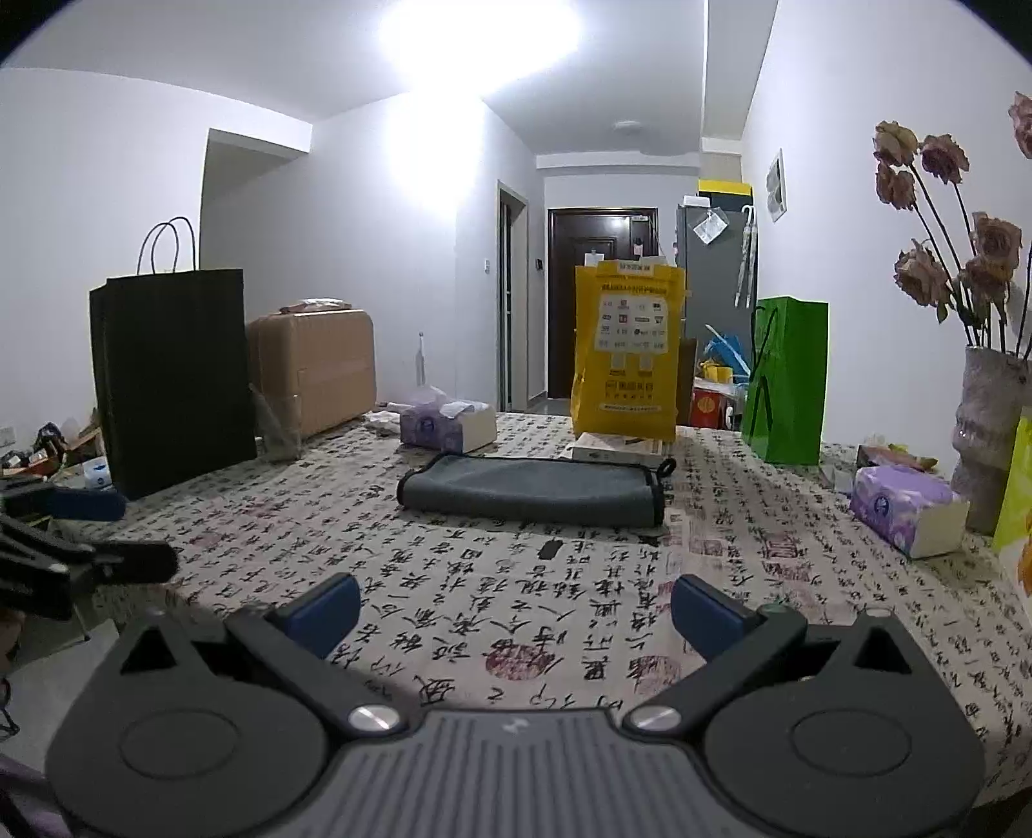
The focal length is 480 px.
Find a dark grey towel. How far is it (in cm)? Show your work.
Pixel: (485, 487)
Edge pixels: (400, 481), (663, 498)
Size in pixels = sqrt((663 - 400)**2 + (498 - 481)**2) = 264 px
Physical size ~ 29.3 cm
Distance from the camera = focal length * physical size / size in pixels = 480 * 29.3 / 264 = 53.3 cm
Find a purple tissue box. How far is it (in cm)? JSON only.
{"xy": [915, 510], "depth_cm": 37.2}
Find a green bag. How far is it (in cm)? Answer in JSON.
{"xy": [782, 420], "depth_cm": 68.2}
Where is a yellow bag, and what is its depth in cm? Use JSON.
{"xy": [629, 303], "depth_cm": 71.7}
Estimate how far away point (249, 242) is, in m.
3.402
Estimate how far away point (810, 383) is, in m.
0.654
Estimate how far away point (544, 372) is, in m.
5.178
